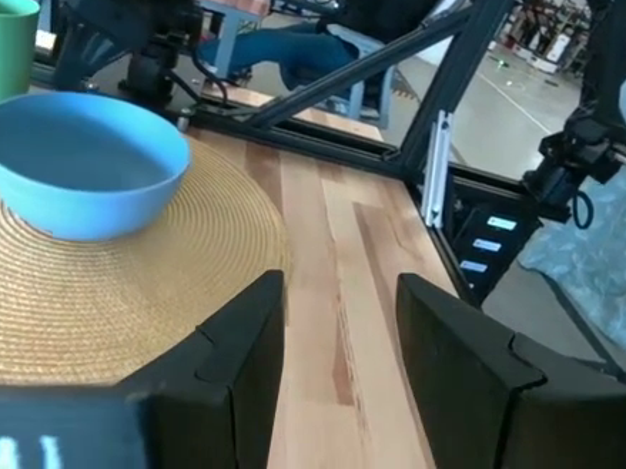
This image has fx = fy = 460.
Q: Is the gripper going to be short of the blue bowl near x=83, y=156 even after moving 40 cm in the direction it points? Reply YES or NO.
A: NO
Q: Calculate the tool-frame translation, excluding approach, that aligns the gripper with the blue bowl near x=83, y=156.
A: Move the gripper 20.9 cm to the left and 3.3 cm down.
